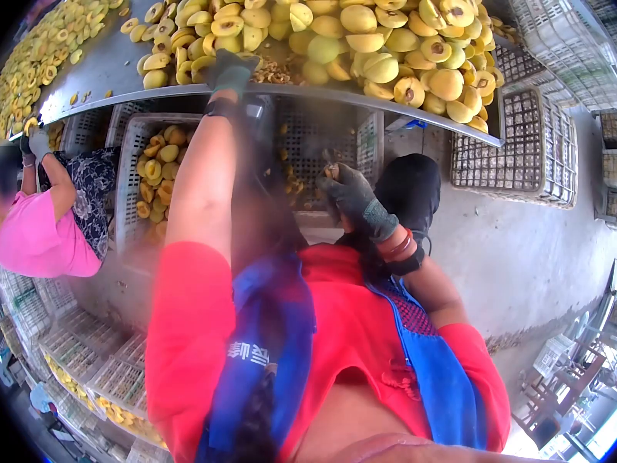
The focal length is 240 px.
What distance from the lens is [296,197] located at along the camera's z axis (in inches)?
34.76

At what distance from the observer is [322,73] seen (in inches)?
16.97

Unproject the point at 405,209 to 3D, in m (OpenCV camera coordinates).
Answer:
(0.204, -0.046, 0.470)

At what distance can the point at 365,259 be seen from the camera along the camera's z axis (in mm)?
428

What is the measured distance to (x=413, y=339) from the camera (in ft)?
0.771

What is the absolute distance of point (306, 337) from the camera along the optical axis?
21.3cm

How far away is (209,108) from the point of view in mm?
315

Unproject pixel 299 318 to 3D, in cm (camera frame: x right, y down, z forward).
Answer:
(-1.0, 8.8, 22.8)

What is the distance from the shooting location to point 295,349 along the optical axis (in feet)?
0.656

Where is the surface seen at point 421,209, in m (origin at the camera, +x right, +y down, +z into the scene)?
(0.229, -0.044, 0.444)

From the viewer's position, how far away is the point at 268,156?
31.87 inches

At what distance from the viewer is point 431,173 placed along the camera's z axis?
0.430 m
